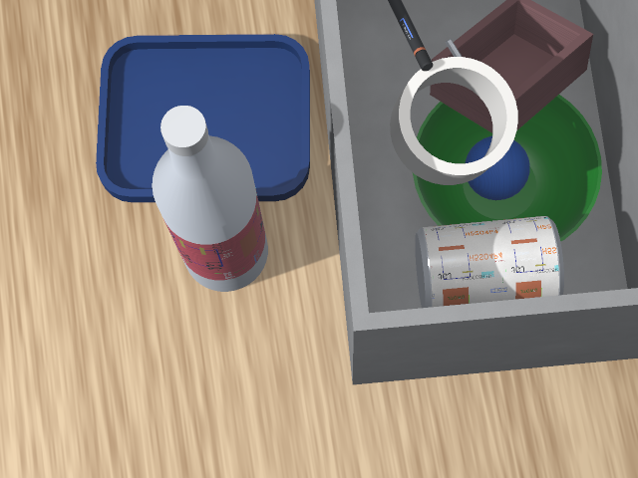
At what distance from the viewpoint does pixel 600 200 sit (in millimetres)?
1122

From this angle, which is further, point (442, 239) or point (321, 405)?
point (321, 405)

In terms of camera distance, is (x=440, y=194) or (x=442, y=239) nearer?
(x=442, y=239)

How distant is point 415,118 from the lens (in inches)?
45.20

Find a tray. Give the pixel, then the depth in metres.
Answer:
(517, 57), 1.108 metres

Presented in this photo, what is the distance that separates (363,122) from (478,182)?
0.131 m

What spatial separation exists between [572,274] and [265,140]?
301 millimetres

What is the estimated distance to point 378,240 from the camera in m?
1.116

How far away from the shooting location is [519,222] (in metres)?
0.999

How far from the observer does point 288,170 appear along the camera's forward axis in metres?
1.136

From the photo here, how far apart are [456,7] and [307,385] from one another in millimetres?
384

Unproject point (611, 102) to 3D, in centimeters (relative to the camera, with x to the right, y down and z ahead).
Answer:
(25.5, -12.0, 109.3)

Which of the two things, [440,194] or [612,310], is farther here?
[440,194]

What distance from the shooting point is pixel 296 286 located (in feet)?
3.638

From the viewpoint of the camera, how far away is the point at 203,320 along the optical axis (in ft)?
3.615

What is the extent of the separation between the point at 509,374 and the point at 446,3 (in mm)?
356

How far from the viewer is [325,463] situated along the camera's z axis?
1.064m

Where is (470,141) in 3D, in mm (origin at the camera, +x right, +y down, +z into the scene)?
(136, -88, 1131)
